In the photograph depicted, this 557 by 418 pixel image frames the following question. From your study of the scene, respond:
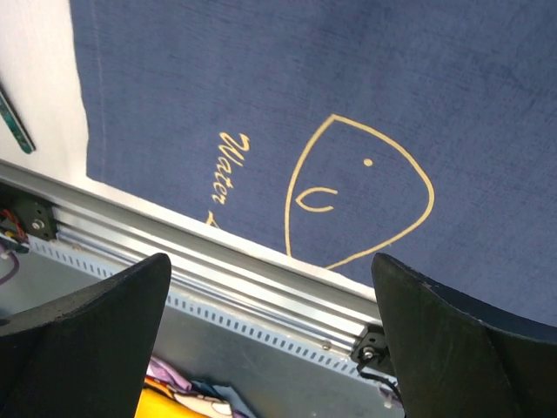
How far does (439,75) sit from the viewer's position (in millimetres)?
214

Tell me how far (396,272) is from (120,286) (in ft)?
0.298

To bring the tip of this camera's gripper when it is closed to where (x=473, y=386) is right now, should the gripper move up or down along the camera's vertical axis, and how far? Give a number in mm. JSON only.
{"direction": "down", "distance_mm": 18}

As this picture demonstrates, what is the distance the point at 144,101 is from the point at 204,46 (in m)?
0.078

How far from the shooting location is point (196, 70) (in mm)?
258

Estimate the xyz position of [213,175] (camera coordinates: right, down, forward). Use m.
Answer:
(-0.060, -0.034, 0.315)

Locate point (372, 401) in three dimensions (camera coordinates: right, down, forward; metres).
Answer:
(0.133, 0.265, 0.474)

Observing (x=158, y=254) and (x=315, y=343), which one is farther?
(x=315, y=343)

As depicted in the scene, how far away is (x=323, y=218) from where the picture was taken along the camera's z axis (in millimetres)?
309

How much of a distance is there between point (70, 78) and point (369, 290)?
1.130 feet

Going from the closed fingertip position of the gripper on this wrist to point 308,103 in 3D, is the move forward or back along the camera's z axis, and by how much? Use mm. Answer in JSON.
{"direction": "forward", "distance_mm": 100}

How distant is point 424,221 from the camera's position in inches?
11.07

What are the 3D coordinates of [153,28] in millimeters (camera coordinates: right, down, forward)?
(-92, -135, 248)

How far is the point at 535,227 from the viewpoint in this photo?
258 millimetres

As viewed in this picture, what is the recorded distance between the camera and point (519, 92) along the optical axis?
208 millimetres

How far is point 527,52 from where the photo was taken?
0.195 m

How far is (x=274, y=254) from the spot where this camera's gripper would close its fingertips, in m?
0.207

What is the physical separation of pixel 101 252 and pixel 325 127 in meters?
0.345

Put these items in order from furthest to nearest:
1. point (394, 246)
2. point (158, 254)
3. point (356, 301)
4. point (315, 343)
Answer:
point (315, 343)
point (356, 301)
point (394, 246)
point (158, 254)

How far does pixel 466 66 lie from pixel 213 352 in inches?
18.90

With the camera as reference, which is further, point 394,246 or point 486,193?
point 394,246

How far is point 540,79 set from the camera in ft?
0.662

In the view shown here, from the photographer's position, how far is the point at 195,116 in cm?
28.2

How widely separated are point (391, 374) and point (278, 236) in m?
0.236

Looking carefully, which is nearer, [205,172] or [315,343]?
[205,172]

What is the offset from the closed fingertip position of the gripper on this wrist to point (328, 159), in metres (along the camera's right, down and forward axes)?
(0.044, -0.062, 0.124)

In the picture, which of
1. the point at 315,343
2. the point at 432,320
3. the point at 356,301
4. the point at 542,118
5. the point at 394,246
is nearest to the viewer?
the point at 432,320
